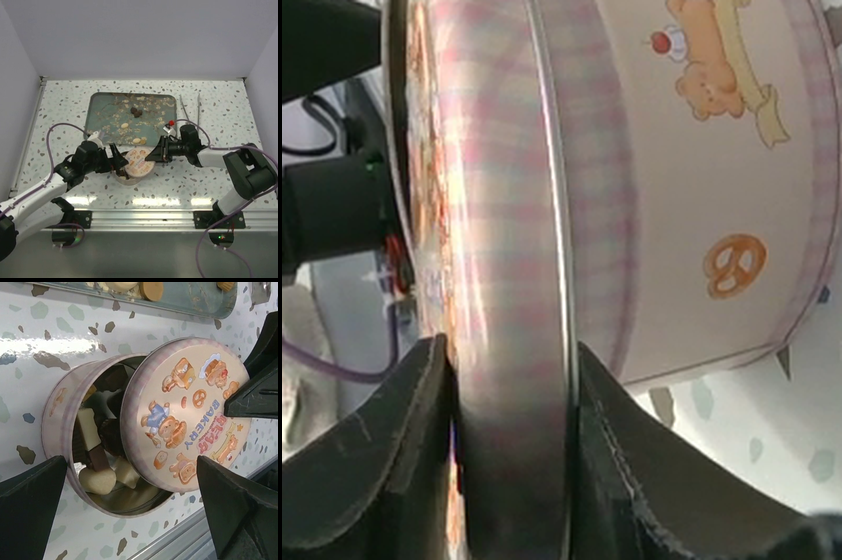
Determine whether the surface at (409, 506) or the surface at (701, 238) is closer to the camera. surface at (409, 506)
Could you estimate how far the round pink printed metal tin at (710, 120) is from the camera (millimeters)? Digits only. 162
Measure how far the surface at (409, 506) and the surface at (731, 64) are from each other. [millimeters] Digits only. 114
The surface at (314, 379) and the surface at (531, 144): which of them is farther from the lens? surface at (314, 379)
So which is further, the surface at (596, 16) or the surface at (825, 461)? surface at (825, 461)
